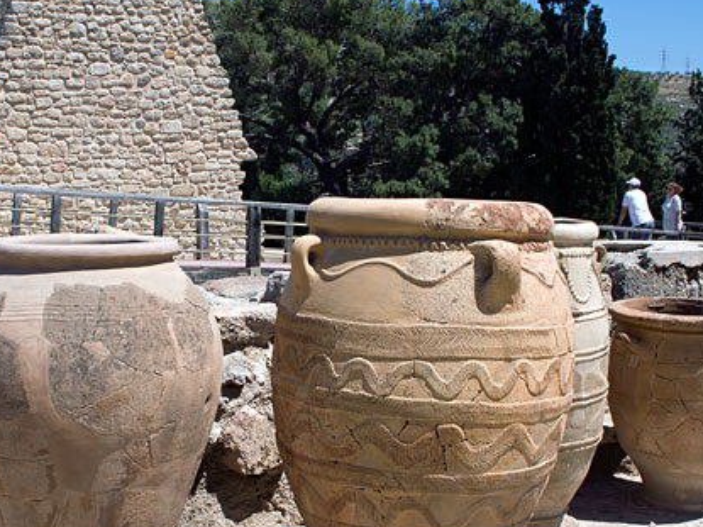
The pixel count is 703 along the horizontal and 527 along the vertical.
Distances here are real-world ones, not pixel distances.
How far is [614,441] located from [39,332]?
317cm

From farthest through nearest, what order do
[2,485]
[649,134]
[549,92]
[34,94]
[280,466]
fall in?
[649,134]
[549,92]
[34,94]
[280,466]
[2,485]

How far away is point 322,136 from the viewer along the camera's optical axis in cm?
2152

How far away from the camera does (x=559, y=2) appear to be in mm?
18999

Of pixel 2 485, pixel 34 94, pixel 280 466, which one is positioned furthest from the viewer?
pixel 34 94

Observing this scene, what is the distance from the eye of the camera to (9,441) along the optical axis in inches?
93.9

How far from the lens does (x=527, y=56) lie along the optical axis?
20.7 metres

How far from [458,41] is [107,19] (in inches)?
410

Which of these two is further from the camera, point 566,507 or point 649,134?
point 649,134

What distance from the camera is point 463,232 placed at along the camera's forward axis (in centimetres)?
265

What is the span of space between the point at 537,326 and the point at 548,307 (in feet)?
0.30

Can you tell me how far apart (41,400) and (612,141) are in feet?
56.2

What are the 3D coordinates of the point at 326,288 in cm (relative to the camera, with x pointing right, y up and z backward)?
(-7, -7, -272)

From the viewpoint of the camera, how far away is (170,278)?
265 centimetres

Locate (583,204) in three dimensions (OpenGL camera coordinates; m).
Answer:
(4.34, 1.11, -18.24)

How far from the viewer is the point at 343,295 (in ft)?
8.77

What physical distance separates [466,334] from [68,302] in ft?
3.46

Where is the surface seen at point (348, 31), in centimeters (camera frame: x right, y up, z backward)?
(-9, 511, -2117)

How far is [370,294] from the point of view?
8.63ft

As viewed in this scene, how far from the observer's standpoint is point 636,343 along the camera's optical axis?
4.17m

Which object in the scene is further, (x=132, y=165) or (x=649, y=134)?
(x=649, y=134)

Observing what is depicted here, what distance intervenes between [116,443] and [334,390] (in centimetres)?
61

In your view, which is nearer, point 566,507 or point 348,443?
point 348,443
